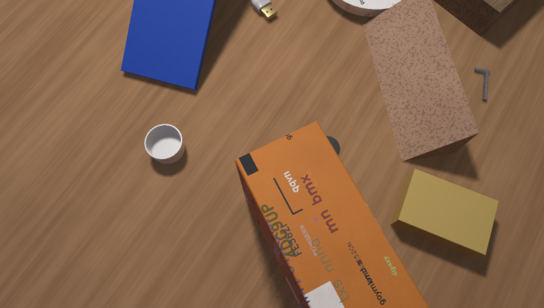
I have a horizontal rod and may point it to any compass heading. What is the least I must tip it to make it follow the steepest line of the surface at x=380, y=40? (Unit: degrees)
44
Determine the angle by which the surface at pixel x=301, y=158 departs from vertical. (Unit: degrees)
90
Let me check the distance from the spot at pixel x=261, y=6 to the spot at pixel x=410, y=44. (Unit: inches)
5.9
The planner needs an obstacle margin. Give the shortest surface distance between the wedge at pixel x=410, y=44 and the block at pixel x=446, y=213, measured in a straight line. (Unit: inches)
0.6
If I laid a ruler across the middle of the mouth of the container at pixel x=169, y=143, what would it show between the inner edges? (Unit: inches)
1.2
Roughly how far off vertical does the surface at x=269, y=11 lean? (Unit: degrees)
89
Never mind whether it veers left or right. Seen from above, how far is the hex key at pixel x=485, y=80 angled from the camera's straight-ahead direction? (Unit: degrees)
14
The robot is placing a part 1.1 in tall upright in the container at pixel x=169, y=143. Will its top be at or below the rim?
no
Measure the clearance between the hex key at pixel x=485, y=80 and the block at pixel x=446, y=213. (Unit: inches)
3.9
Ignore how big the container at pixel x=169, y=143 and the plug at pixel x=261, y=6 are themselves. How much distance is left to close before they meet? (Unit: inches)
5.8
